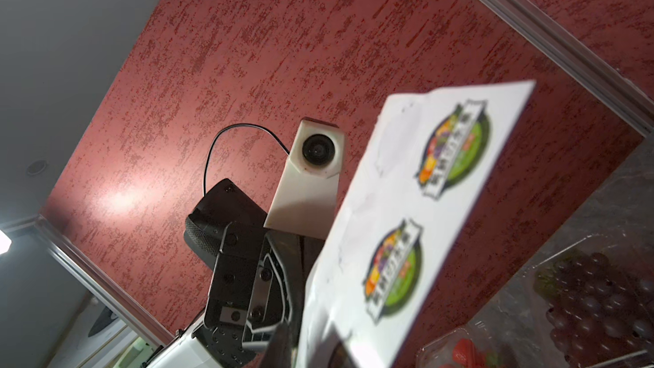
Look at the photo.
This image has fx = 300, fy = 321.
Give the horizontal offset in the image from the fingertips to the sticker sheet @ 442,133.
Right 0.028 metres

